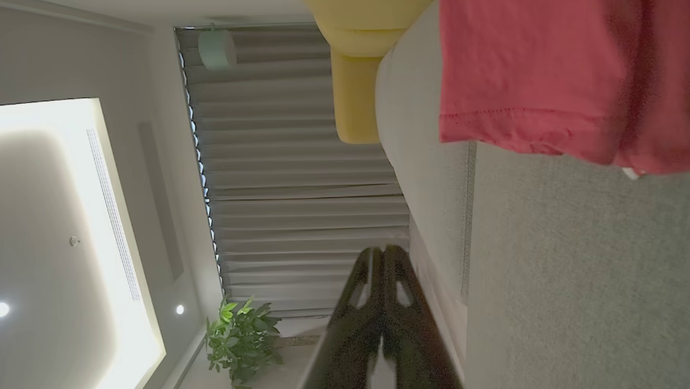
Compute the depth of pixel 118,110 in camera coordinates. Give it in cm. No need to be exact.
Pixel 118,110 sits about 308 centimeters away.
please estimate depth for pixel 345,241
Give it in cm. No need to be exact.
It's roughly 390 centimeters from the lens.
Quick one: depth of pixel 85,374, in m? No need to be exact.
Roughly 2.66 meters.
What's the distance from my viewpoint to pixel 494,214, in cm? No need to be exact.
Around 30 centimeters.
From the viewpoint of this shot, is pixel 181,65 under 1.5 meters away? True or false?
false
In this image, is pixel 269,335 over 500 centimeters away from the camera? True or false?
false
